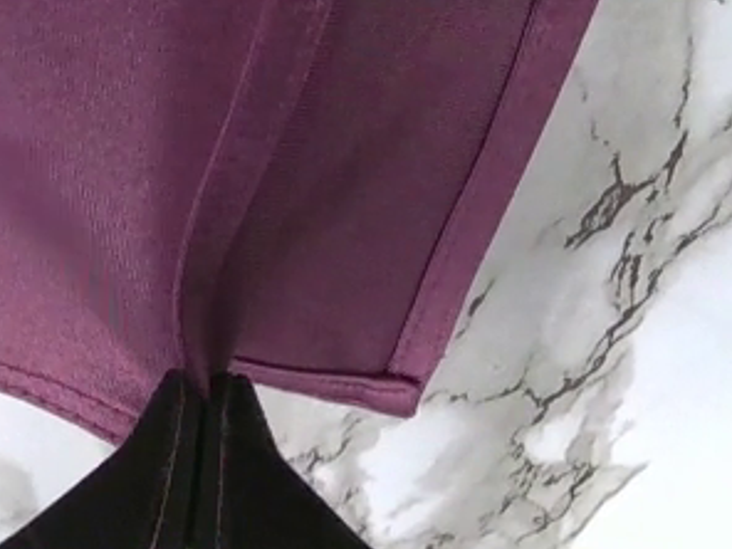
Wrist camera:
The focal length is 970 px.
* **line length the surface at (527, 174) to the surface at (436, 411):** 54 mm
* **camera-to-surface at (139, 434) distance:** 112 mm
* **the surface at (708, 312) / the surface at (206, 204) distance:** 85 mm
* **camera-to-surface at (206, 204) distance:** 144 mm
* **lens-to-surface at (708, 312) distance:** 167 mm
